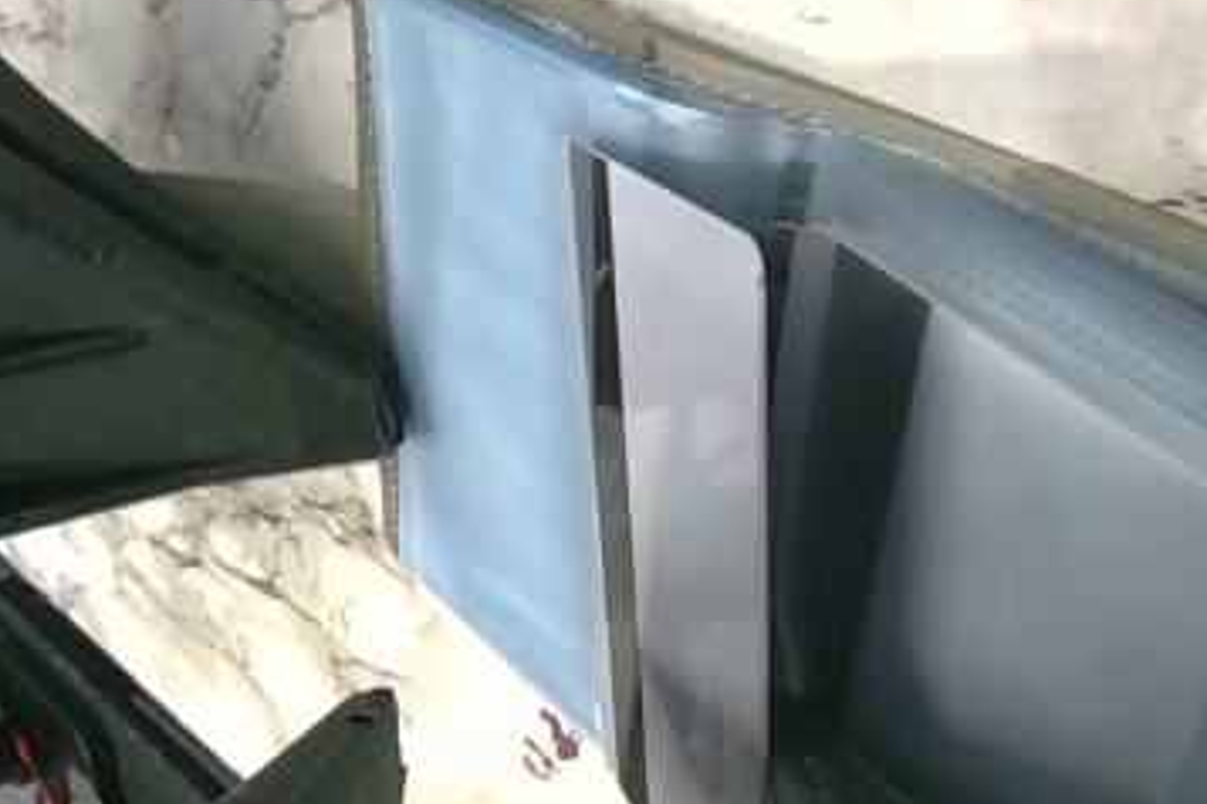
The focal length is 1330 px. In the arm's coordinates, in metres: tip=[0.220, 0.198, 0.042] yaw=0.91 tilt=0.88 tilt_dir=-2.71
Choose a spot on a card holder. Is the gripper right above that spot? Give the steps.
Card holder: pixel (498, 69)
Where the gripper would land: (637, 688)
Offset right in the picture ~ -0.031 m
Offset up in the picture ~ 0.064 m
Picture right, in the arm's axes = (cos(yaw), sin(yaw)) = (cos(0.91), sin(0.91)) = (0.614, 0.790)
Picture up, in the arm's axes = (-sin(yaw), cos(yaw)) = (-0.790, 0.614)
Move = offset right * picture right + offset up * picture up = -0.031 * (0.614, 0.790) + 0.064 * (-0.790, 0.614) = (-0.070, 0.015) m
New position = tip + move = (0.220, 0.198) + (-0.070, 0.015) = (0.150, 0.213) m
Distance to move = sqrt((-0.070)**2 + 0.015**2) = 0.072 m
Lined up (within 0.02 m)? 0.072 >= 0.02, so no
